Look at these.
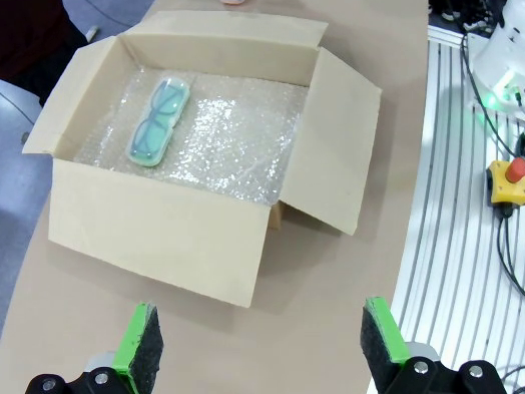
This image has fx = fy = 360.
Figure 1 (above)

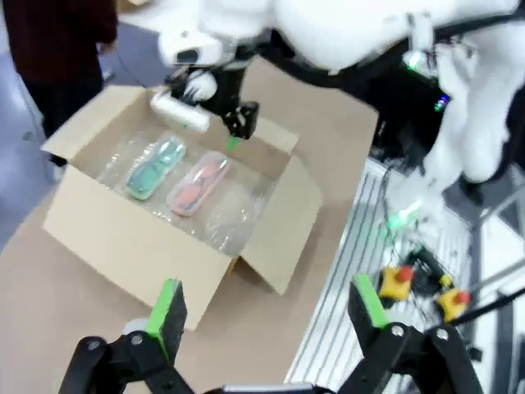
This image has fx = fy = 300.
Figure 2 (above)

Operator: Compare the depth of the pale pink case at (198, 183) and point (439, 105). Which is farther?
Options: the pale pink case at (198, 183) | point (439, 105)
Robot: point (439, 105)
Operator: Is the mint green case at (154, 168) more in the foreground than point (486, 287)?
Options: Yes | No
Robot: Yes
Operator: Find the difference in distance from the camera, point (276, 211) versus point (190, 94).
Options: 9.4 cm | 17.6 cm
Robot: 17.6 cm
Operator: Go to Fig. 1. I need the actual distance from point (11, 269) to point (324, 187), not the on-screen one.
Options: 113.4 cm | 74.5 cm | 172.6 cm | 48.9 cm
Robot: 172.6 cm
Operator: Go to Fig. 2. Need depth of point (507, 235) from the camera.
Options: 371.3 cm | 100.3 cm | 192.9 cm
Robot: 100.3 cm
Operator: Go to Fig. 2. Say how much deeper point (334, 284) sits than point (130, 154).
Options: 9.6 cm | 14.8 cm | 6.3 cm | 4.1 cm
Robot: 14.8 cm
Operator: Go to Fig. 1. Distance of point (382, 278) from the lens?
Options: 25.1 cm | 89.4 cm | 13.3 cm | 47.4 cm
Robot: 47.4 cm
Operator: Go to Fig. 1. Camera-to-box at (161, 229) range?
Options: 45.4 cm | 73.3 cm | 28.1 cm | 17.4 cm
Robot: 45.4 cm
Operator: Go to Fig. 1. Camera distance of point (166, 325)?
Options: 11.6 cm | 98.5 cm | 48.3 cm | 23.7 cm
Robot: 48.3 cm
